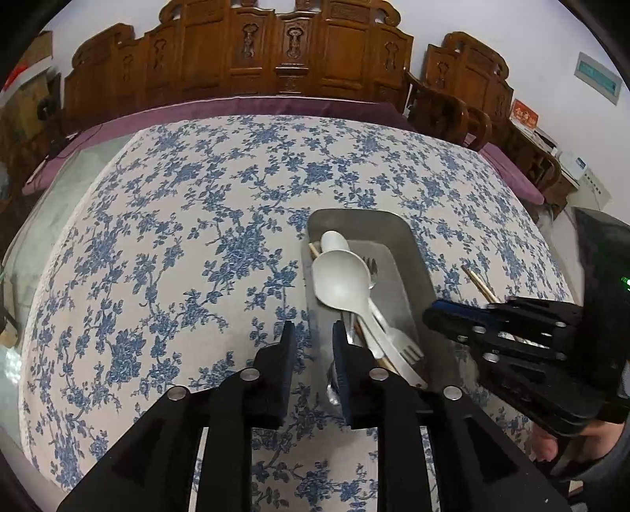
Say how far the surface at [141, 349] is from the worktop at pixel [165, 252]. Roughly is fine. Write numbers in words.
five inches

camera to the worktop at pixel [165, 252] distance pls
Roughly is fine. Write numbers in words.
ten inches

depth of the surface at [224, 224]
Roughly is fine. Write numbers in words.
twelve inches

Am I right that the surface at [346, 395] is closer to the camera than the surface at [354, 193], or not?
yes

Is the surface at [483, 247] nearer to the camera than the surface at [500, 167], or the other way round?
the surface at [483, 247]

